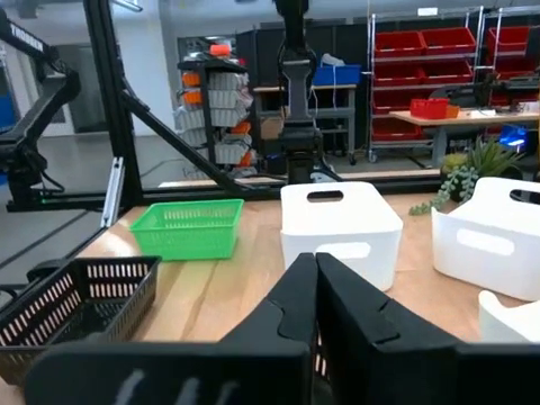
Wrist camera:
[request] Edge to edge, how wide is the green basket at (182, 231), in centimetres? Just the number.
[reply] 14.3
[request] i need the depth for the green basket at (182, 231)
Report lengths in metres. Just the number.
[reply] 0.489
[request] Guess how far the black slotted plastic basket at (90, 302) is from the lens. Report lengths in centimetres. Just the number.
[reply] 41.7
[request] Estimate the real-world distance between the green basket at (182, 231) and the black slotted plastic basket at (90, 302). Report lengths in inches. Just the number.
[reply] 5.4
